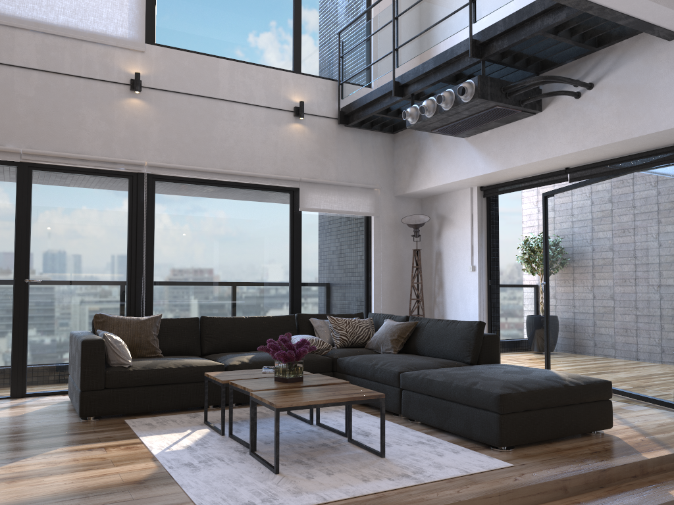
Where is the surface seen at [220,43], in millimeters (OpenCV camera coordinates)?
(-1211, -2265, 6047)

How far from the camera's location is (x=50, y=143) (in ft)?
17.0

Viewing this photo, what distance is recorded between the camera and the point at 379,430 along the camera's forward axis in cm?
386

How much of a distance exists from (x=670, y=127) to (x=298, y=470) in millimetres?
3361

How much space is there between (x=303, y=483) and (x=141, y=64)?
441 cm

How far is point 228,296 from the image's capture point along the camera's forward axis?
5996 mm

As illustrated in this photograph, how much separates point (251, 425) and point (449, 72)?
3.44 m

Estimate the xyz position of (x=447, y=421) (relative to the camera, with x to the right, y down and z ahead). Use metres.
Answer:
(0.71, 1.03, 3.74)

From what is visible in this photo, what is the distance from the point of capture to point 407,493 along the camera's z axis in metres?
2.68

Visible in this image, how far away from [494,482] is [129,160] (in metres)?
4.27

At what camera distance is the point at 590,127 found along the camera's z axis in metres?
4.59

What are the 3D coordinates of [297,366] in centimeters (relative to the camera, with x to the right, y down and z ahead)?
(-25, 66, 367)

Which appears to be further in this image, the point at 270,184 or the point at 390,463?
the point at 270,184

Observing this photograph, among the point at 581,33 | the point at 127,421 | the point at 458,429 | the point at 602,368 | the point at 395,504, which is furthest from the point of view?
the point at 602,368

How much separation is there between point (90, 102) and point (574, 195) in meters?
4.82

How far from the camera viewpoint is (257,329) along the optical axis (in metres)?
5.49

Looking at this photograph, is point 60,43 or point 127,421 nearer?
point 127,421

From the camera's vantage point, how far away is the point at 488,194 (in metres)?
6.22

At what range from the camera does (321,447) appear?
135 inches

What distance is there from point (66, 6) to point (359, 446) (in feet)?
15.2

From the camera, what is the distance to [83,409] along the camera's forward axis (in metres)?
4.10

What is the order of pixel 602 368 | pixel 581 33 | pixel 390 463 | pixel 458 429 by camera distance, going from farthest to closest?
pixel 602 368 → pixel 581 33 → pixel 458 429 → pixel 390 463

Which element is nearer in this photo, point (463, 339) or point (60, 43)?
point (463, 339)
